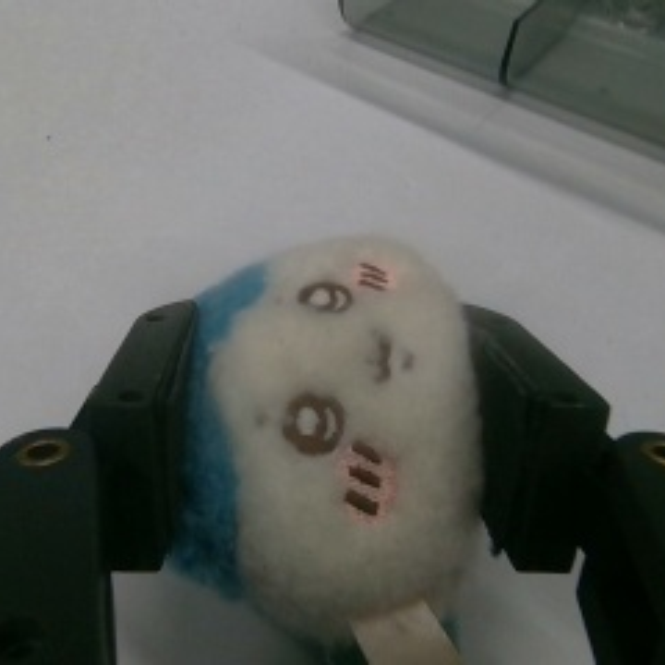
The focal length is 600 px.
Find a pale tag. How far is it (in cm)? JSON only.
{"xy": [400, 635], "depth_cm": 7.1}
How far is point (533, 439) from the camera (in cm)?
7.2
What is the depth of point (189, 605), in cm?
10.7
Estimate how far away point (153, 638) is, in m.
0.10
